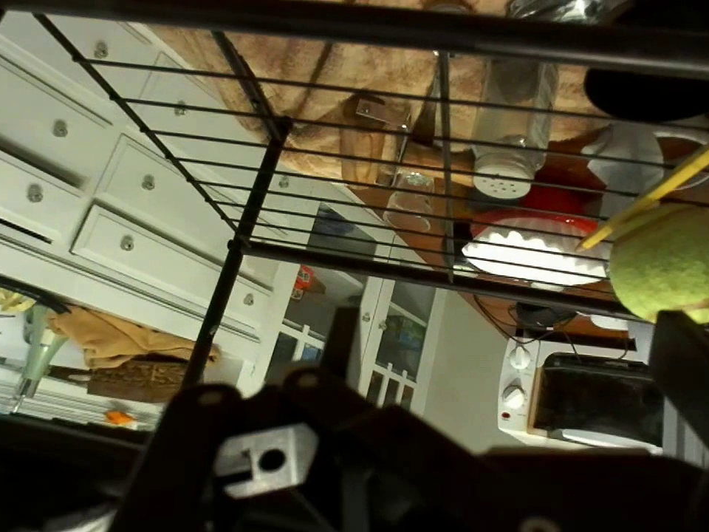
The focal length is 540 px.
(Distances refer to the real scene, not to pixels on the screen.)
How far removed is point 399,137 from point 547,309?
0.494 metres

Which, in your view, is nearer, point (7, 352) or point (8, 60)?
point (8, 60)

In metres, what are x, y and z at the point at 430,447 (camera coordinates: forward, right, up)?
(0.087, 0.012, -0.029)

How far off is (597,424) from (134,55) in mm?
1482

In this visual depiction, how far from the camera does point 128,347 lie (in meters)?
1.598

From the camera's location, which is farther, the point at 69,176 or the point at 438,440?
the point at 69,176

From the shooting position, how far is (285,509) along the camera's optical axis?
0.490ft

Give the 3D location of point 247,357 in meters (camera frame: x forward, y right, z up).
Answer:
(1.836, -0.353, -0.306)

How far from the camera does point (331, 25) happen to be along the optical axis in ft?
0.682

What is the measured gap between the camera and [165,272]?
161.9cm

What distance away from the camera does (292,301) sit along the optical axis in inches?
80.49

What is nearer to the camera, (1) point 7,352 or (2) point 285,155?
(2) point 285,155

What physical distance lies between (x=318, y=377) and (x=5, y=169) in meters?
1.451

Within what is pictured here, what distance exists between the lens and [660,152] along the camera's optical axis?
0.396 meters

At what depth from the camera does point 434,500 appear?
76 mm

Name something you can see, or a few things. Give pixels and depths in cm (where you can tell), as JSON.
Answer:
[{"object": "yellow pencil", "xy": [692, 163]}, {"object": "tennis ball", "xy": [677, 263], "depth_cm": 23.9}, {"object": "dark wire rack", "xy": [368, 28]}]

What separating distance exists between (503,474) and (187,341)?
1.728m

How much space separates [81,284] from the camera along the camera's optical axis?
1.478 meters
